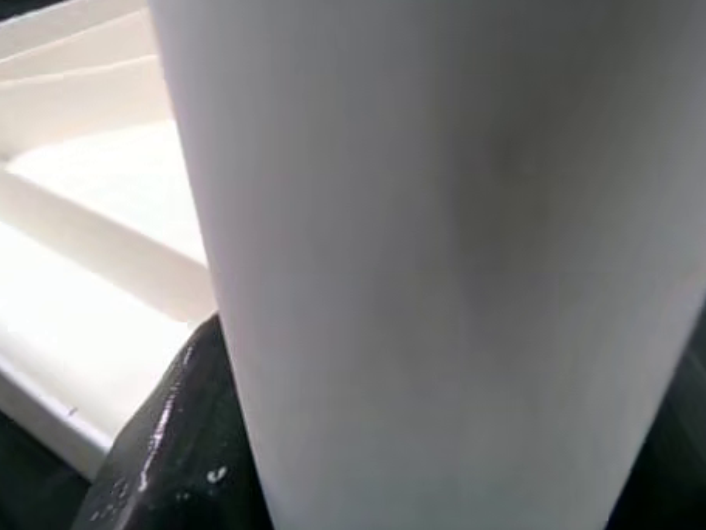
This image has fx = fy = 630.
Q1. From where this photo was taken, how far away is the surface at (240, 417)? [m] Tell me briefly.
A1. The estimated depth of the surface at (240, 417) from the camera is 0.06 metres.

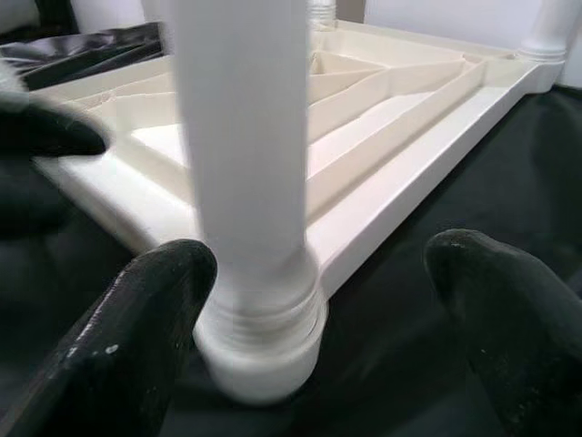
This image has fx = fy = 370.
Q2. From where this photo was taken, how far away is the surface at (210, 354)? [m] Tell me briefly.
A2. The estimated depth of the surface at (210, 354) from the camera is 0.13 metres.

